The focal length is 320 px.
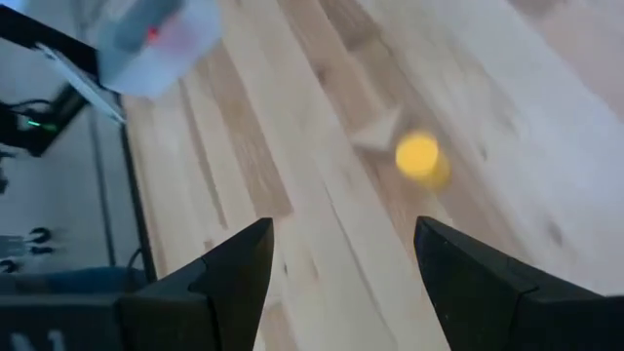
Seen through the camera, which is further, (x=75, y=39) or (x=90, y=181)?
(x=90, y=181)

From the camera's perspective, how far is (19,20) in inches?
17.49

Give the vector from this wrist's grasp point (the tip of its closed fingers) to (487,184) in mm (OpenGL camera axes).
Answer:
(125, 13, -141)

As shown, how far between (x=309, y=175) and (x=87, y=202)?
241.8cm

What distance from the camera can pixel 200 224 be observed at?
0.402 m

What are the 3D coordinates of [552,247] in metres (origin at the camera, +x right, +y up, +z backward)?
(0.168, -0.050, -0.223)

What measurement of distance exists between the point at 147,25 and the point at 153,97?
0.116m

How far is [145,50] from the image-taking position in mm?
416

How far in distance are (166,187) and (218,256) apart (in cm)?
41.7

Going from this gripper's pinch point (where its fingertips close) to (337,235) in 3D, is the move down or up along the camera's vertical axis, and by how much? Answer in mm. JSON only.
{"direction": "down", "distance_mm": 38}

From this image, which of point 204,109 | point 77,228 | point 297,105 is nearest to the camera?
point 297,105

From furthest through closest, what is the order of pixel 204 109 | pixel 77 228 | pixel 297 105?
1. pixel 77 228
2. pixel 204 109
3. pixel 297 105

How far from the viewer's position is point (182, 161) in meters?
0.438

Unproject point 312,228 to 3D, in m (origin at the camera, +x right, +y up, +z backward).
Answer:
(-0.003, -0.052, -0.321)

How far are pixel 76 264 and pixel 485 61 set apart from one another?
262.5 cm

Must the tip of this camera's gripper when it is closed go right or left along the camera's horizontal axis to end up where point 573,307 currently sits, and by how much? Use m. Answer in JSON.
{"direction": "right", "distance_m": 0.029}

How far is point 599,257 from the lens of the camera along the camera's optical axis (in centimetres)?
21.0

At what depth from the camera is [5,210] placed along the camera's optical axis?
2.767 meters

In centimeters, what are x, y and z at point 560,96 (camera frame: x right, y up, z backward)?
(18.3, 6.1, -23.5)

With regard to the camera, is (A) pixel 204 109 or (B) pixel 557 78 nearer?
(B) pixel 557 78

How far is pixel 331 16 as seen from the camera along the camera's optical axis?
0.353 metres

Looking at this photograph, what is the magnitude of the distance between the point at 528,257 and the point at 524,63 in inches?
5.95

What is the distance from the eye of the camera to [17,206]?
269.3 cm

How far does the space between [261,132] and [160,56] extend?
0.195 meters

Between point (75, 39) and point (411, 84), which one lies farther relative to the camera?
point (75, 39)

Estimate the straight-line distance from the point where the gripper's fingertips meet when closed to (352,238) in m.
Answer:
0.195

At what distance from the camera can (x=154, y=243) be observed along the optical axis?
17.36 inches
